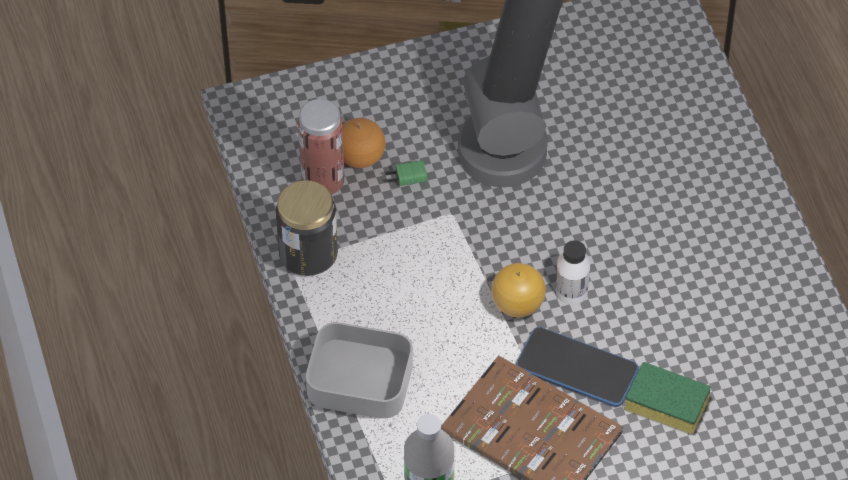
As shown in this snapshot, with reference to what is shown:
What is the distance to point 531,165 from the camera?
12.938 ft

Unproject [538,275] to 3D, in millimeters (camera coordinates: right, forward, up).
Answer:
(153, 3805, -47)

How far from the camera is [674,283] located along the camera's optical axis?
3.867m

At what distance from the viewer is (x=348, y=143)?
12.915 feet

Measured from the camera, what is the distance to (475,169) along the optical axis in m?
3.947

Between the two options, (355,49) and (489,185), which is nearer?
(489,185)

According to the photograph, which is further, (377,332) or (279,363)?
(279,363)

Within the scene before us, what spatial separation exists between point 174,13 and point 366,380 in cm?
161.8

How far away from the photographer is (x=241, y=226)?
4.944 meters

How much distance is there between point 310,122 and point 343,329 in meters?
0.286

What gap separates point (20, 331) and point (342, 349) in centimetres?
63.5

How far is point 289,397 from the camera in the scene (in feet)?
15.549

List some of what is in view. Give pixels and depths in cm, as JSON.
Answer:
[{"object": "bottle", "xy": [573, 273], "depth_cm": 379.0}, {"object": "plug", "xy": [409, 173], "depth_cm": 395.4}]

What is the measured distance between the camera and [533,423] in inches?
146.58

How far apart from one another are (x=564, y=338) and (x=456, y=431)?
20.7 cm

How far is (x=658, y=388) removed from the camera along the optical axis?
3.732 metres

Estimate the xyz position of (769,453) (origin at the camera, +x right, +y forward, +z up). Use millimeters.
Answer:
(451, 3710, -278)
